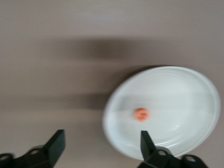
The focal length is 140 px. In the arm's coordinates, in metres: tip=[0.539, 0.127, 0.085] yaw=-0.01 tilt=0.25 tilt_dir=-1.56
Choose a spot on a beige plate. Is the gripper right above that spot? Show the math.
Beige plate: at (182, 88)
Spot straight below the gripper: (106, 100)
Error right in the image ≈ 0.134 m
Error up in the image ≈ 0.023 m
Image right, in the arm's axes = (cos(yaw), sin(yaw)) = (cos(-0.01), sin(-0.01)) = (1.000, -0.010)
Image up, in the arm's axes = (-sin(yaw), cos(yaw)) = (0.010, 1.000)
Move = error right × image right + error up × image up = 0.134 × (1.000, -0.010) + 0.023 × (0.010, 1.000) = (0.134, 0.022) m
New position = tip + move = (0.539, 0.127) + (0.134, 0.022) = (0.673, 0.149) m
Length of the move = √(0.134² + 0.022²) = 0.136 m
Lined up (within 0.02 m)? 0.136 ≥ 0.02, so no
